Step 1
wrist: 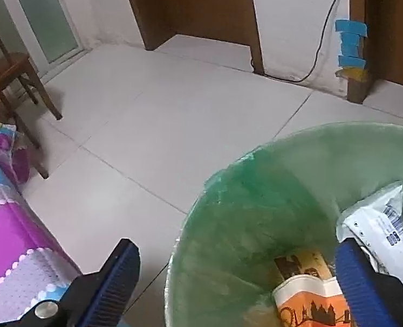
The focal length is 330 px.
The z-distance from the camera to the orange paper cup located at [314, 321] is 0.240 m.
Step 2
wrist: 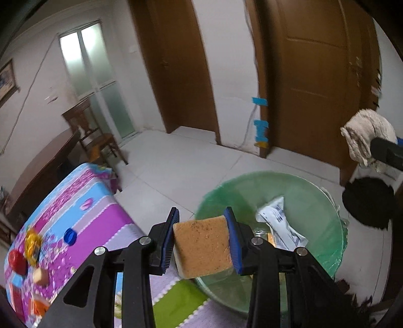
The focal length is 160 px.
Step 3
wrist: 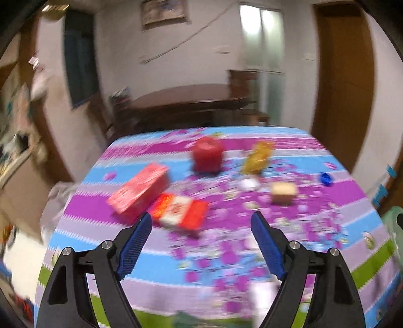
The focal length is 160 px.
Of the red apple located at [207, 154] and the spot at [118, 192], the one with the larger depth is the red apple located at [207, 154].
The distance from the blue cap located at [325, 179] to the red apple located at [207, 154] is 0.288 m.
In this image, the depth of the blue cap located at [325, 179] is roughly 0.277 m.
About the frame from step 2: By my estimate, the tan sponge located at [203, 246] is 0.088 m from the camera.
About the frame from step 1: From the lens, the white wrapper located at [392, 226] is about 0.236 m away.
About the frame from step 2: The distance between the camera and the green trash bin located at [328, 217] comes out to 0.185 m.
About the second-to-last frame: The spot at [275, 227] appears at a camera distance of 0.267 m.
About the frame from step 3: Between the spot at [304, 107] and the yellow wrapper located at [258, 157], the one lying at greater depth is the spot at [304, 107].
